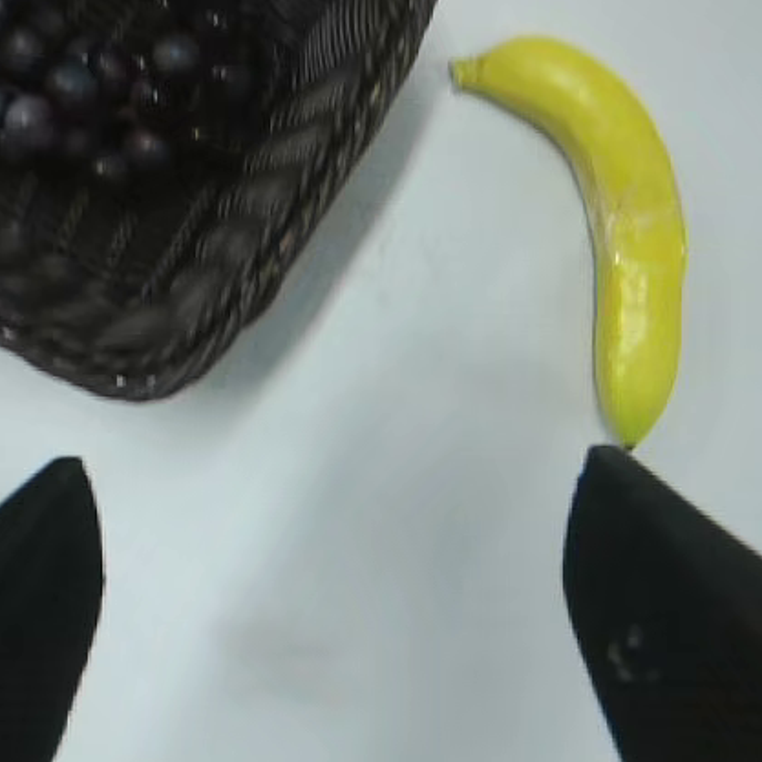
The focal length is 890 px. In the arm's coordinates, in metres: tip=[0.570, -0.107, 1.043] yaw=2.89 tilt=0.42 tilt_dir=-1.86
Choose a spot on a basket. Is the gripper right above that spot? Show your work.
Basket: pixel (218, 284)
Where the gripper would land: (318, 399)
Error right in the picture ≈ -0.032 m
Error up in the picture ≈ 0.042 m
Picture right, in the arm's axes = (cos(yaw), sin(yaw)) = (cos(2.89), sin(2.89)) = (-0.969, 0.249)
Picture up, in the arm's axes = (-sin(yaw), cos(yaw)) = (-0.249, -0.969)
Move = error right × picture right + error up × picture up = -0.032 × (-0.969, 0.249) + 0.042 × (-0.249, -0.969) = (0.021, -0.049) m
Goal = tip + move = (0.570, -0.107) + (0.021, -0.049) = (0.591, -0.156) m
Distance to move = √(0.021² + (-0.049)²) = 0.053 m
Lined up (within 0.02 m)? 0.053 ≥ 0.02, so no
